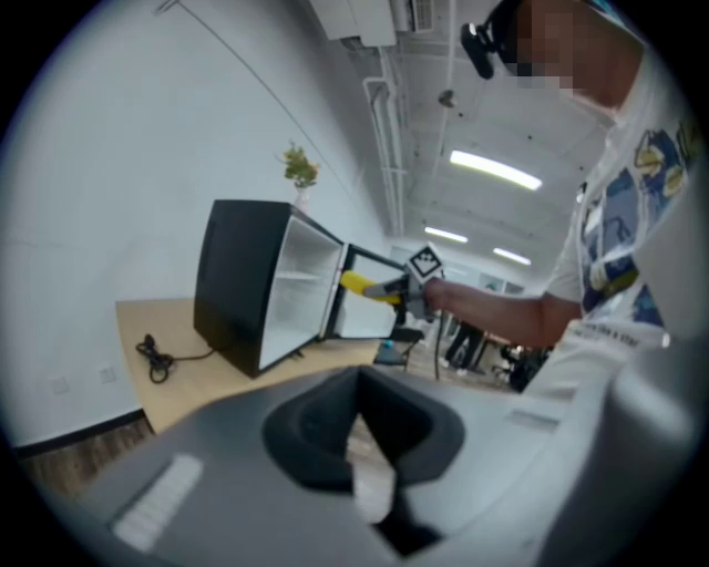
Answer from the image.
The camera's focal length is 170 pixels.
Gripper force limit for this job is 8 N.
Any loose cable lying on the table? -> Yes, a black cable is bundled up on the table.
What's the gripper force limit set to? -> 8 N
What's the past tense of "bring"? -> Brought
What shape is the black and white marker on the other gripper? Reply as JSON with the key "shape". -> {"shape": "square"}
Looking at this photo, is the spot at pixel (221, 193) farther from the camera than the spot at (360, 285)? -> Yes.
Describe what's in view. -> A person in a patterned white shirt holds a gripper by the open door of a small black fridge in a bright room.
